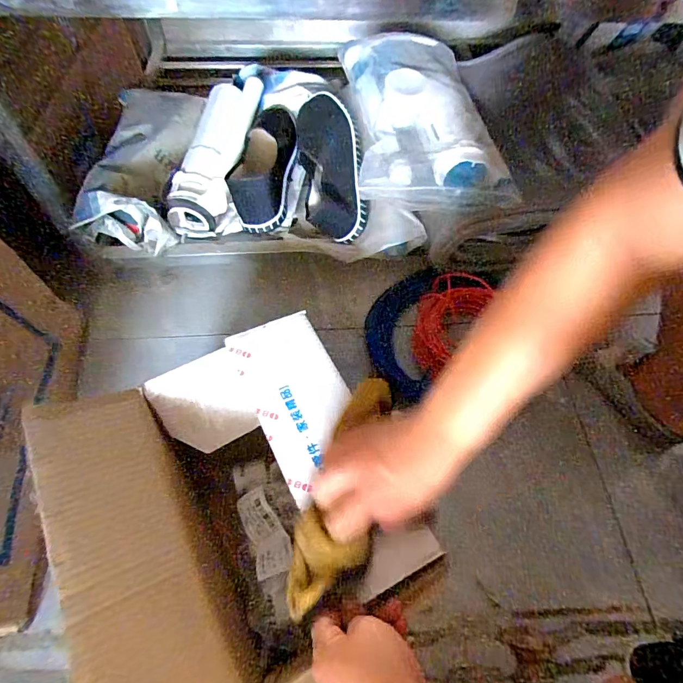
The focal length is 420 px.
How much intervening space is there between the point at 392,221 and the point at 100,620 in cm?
57.9

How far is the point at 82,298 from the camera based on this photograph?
0.645 m

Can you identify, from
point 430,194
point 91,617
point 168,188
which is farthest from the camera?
point 168,188

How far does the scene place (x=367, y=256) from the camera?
0.665 meters

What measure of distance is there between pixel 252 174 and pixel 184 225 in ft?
0.441

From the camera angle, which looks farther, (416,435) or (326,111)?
(326,111)

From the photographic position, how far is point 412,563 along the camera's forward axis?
1.219 ft

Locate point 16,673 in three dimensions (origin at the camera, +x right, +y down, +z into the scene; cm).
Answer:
(-36.5, 37.2, 47.5)

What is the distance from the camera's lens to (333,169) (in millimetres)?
677

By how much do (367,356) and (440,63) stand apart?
0.501 metres

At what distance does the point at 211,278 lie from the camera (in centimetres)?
72.8

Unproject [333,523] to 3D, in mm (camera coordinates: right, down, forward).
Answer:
(-7, 150, 348)

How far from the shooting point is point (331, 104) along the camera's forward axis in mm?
709

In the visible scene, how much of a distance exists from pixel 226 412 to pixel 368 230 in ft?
1.160

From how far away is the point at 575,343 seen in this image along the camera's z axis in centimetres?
30.4

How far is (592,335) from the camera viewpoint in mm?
301

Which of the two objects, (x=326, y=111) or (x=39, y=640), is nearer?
(x=39, y=640)

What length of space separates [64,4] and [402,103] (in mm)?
447

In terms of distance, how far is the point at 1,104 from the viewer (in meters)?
0.558

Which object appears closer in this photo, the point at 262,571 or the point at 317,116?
the point at 262,571

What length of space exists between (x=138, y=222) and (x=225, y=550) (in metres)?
0.506

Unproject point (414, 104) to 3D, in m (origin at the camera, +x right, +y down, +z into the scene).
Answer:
(0.112, -0.367, 0.655)

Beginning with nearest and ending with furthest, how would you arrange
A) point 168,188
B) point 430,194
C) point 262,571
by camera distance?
point 262,571, point 430,194, point 168,188
